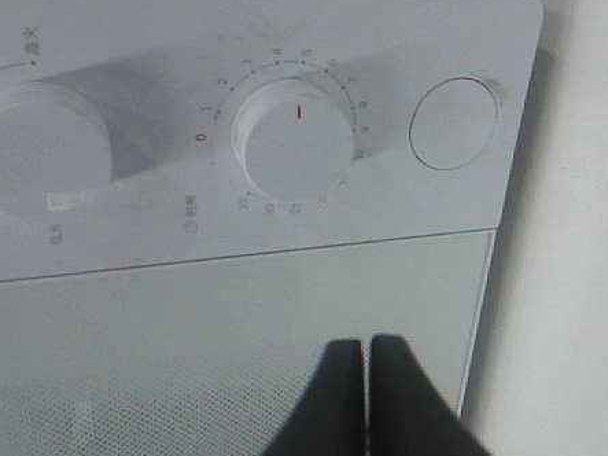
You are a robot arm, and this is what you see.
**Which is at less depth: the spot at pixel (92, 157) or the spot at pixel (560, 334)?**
The spot at pixel (92, 157), by the look of it.

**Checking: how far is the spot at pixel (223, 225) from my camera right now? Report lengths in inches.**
The spot at pixel (223, 225) sits about 9.5 in away.

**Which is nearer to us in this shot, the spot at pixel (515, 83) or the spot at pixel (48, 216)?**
It's the spot at pixel (48, 216).

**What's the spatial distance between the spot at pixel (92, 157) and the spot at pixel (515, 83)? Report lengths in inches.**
About 5.8 in apart.

